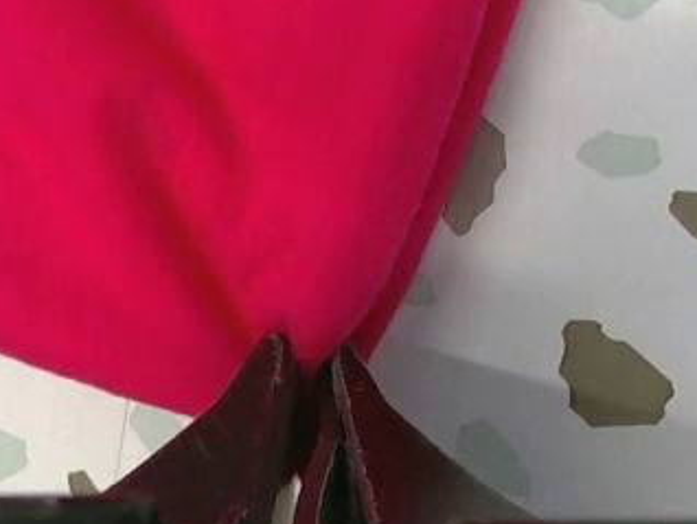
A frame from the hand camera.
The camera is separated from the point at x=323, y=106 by 14 cm.
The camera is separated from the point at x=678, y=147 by 13 cm.
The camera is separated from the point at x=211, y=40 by 14 cm.
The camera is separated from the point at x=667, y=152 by 13 cm.
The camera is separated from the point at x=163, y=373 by 16 cm.
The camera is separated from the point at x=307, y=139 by 14 cm.
